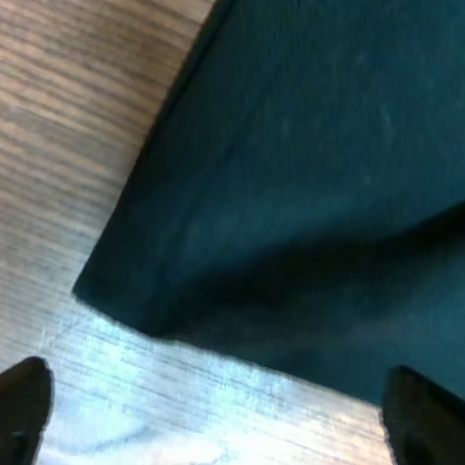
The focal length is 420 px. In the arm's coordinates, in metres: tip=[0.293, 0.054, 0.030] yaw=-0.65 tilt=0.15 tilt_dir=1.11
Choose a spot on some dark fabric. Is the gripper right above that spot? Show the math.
Dark fabric: pixel (371, 220)
Going straight down, the gripper lands at: (220, 305)
Error right in the picture ≈ 0.043 m
Error up in the picture ≈ 0.029 m
Picture right, in the arm's axes = (cos(yaw), sin(yaw)) = (cos(-0.65), sin(-0.65)) = (0.796, -0.605)
Picture up, in the arm's axes = (-sin(yaw), cos(yaw)) = (0.605, 0.796)
Move = error right × picture right + error up × picture up = 0.043 × (0.796, -0.605) + 0.029 × (0.605, 0.796) = (0.052, -0.003) m
Goal = tip + move = (0.293, 0.054) + (0.052, -0.003) = (0.345, 0.051) m
Length of the move = √(0.052² + (-0.003)²) = 0.052 m
Lined up (within 0.02 m)? 0.052 ≥ 0.02, so no
